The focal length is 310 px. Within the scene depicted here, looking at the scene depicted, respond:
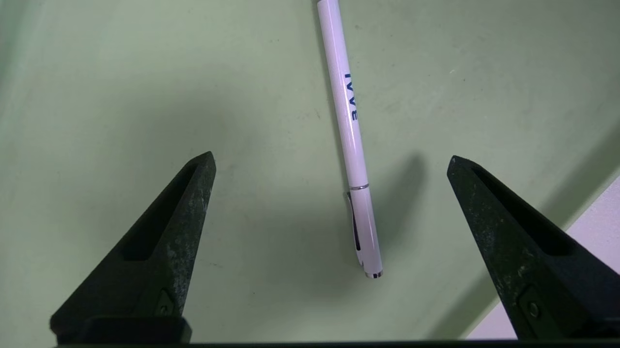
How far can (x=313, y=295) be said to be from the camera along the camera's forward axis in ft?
0.551

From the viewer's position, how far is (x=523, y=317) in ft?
0.268

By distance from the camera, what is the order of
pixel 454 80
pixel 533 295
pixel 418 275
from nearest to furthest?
pixel 533 295, pixel 454 80, pixel 418 275

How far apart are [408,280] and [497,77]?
10.5 cm

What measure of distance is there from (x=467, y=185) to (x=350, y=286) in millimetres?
85

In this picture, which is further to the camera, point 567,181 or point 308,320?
point 308,320

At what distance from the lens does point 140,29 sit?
151 mm

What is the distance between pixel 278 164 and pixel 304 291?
0.070 m

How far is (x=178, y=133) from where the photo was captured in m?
0.159

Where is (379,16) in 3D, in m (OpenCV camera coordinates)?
(0.031, -0.070, 0.137)

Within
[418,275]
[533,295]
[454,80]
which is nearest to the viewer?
[533,295]

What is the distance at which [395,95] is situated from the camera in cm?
14.3

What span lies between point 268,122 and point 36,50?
0.127 m

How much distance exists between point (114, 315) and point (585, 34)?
0.189 meters

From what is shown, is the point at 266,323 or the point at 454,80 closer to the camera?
the point at 454,80

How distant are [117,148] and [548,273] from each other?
0.187 metres

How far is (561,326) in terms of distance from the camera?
0.068m

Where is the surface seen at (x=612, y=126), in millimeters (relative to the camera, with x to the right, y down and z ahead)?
(132, -22, 134)

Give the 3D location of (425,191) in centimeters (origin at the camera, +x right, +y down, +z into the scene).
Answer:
(5.6, 0.7, 14.9)

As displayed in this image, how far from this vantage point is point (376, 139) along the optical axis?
0.147m

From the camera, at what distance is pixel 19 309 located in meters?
0.194

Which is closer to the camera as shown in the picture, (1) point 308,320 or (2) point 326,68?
(2) point 326,68

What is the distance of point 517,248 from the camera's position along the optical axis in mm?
82
